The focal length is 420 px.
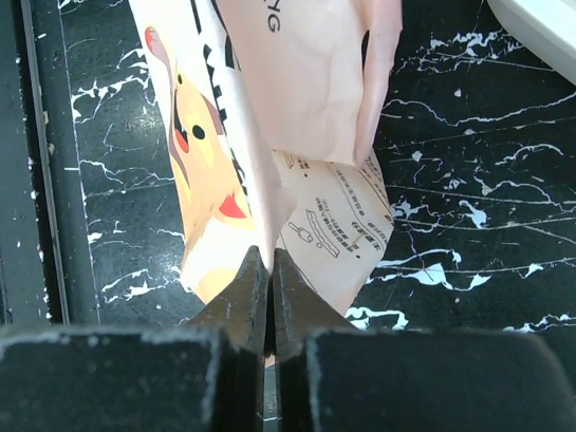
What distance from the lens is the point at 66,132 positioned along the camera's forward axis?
0.33 m

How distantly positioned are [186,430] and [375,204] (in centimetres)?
18.3

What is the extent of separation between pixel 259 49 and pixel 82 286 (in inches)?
10.32

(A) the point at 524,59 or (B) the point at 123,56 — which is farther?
(B) the point at 123,56

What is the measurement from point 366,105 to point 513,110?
13.3cm

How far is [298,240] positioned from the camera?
168mm

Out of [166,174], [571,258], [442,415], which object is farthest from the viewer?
[166,174]

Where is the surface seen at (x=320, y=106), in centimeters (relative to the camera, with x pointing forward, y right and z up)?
(18.3, 1.4, 4.9)

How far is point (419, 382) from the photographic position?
0.105 ft

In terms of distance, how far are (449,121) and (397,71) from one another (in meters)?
0.05

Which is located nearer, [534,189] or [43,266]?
[534,189]

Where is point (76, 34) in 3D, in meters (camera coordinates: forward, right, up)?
(0.326, -0.172, 0.148)

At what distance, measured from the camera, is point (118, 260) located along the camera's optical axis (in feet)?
1.05

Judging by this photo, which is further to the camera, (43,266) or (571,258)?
(43,266)

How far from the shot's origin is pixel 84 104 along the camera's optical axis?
0.33 metres

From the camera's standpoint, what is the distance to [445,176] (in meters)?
0.28

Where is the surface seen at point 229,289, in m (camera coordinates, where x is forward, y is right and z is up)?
(0.104, -0.015, -0.019)

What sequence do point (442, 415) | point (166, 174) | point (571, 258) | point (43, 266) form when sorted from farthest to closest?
1. point (43, 266)
2. point (166, 174)
3. point (571, 258)
4. point (442, 415)

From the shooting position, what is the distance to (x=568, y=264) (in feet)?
0.87

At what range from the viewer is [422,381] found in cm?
3.2

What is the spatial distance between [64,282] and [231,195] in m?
0.24

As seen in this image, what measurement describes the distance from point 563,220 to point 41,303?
389mm

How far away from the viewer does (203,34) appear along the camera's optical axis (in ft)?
0.39
